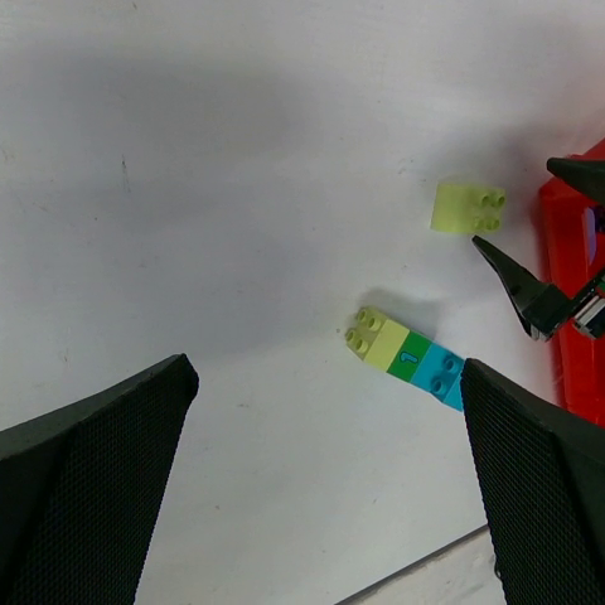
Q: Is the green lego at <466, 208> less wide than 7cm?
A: Yes.
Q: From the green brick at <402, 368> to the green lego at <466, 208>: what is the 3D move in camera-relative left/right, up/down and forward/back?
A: Right by 4.4cm, up by 10.6cm and forward by 1.0cm.
